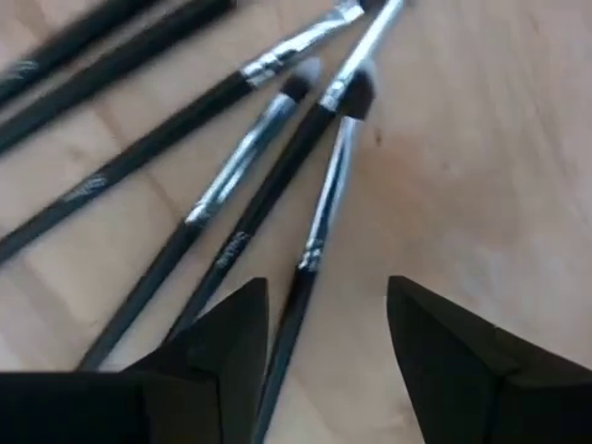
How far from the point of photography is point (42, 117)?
105 millimetres

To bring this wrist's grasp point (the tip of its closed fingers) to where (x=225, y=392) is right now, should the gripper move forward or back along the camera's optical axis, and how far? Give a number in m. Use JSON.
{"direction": "back", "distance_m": 0.047}

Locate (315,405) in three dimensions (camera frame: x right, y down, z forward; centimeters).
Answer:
(0.6, 5.9, 12.8)

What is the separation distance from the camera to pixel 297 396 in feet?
0.418

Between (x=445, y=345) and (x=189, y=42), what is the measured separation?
9.0 cm

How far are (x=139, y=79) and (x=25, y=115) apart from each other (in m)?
0.033

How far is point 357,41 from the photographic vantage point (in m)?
0.098

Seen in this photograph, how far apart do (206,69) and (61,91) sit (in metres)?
0.039

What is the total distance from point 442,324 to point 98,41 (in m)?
0.105

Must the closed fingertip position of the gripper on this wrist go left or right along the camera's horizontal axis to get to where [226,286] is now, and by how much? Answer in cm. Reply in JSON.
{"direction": "left", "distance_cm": 2.8}

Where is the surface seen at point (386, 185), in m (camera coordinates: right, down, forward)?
(0.024, -0.010, 0.108)

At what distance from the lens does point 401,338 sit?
9.5cm

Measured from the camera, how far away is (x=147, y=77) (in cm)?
10.2

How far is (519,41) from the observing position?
3.81 inches

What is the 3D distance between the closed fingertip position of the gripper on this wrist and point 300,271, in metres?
0.010

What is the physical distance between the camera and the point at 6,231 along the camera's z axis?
0.382 ft

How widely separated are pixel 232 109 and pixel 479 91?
6.2cm

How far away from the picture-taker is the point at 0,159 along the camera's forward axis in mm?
110

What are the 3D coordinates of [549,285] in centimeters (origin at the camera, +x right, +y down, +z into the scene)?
(7.1, 1.8, 11.4)

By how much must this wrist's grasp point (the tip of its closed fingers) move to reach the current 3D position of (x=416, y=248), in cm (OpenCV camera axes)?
(2.5, -1.2, 0.3)

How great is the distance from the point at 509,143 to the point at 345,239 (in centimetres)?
4.9

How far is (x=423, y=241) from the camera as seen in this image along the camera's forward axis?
0.111m
